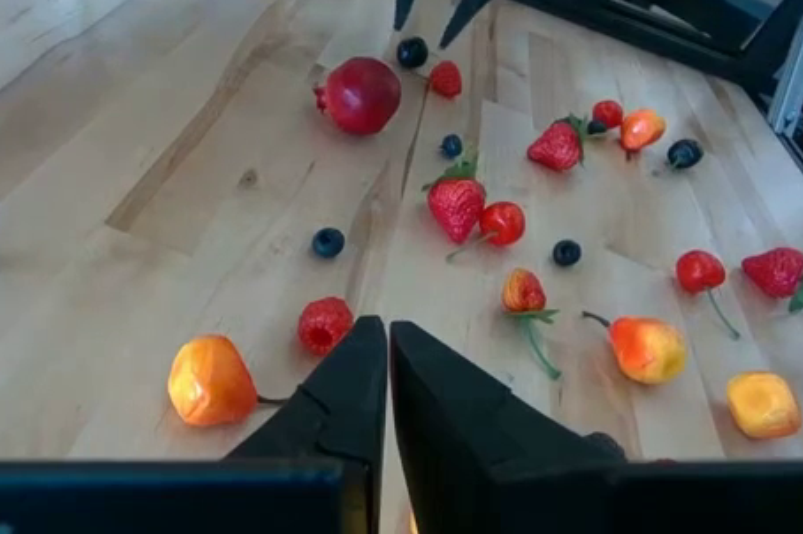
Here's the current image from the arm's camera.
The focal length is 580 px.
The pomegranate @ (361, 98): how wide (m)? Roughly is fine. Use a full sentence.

The width across the pomegranate @ (361, 98) works out to 0.05 m.

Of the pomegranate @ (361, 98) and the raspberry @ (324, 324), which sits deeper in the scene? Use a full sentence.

Of the pomegranate @ (361, 98) and the raspberry @ (324, 324), the one farther from the camera is the pomegranate.

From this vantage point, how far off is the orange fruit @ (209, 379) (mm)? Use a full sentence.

The orange fruit @ (209, 379) has a depth from the camera of 205 mm.

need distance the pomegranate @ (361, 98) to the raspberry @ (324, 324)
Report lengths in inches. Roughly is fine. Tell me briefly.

Straight-line distance, the pomegranate @ (361, 98) to the raspberry @ (324, 324): 7 in.

